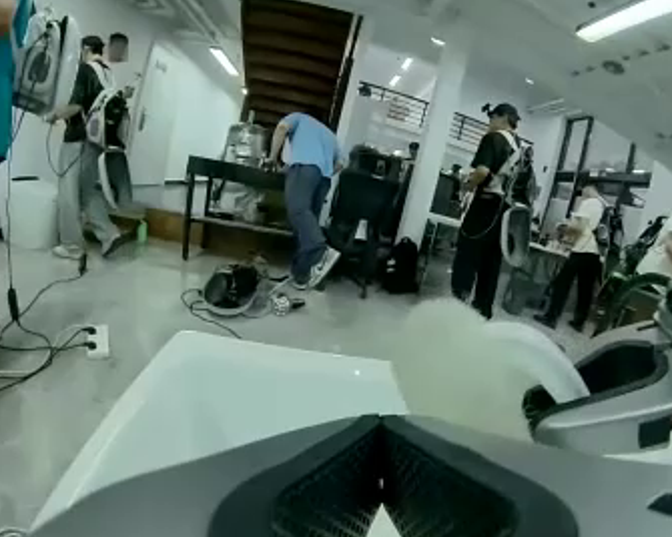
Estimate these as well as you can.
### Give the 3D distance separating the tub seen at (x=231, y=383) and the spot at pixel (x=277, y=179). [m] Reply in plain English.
Around 2.03 m, point to point.

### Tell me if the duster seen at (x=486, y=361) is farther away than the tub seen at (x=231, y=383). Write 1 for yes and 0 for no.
0

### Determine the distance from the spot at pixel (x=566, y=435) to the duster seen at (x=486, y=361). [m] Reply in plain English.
They're about 0.06 m apart.

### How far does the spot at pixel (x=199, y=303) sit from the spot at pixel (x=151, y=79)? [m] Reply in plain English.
I'd say 3.58 m.

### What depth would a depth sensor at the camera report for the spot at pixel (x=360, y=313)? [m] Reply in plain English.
Depth: 2.14 m.

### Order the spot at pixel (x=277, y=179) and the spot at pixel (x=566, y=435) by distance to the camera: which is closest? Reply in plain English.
The spot at pixel (x=566, y=435) is closest.

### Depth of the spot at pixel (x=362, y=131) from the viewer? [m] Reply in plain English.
Estimated at 4.08 m.

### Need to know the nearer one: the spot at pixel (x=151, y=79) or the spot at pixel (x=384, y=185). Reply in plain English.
Pretty sure it's the spot at pixel (x=384, y=185).

